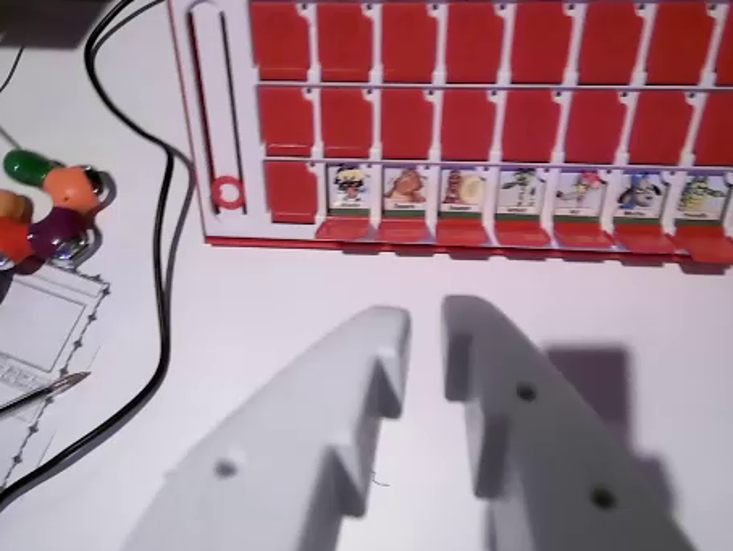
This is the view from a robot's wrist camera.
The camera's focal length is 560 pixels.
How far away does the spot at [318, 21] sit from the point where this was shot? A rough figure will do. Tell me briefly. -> Approximately 26 centimetres.
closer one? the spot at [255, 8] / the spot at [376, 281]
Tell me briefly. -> The spot at [255, 8].
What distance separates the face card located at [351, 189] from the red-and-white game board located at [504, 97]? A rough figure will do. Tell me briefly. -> Looks like 9 centimetres.
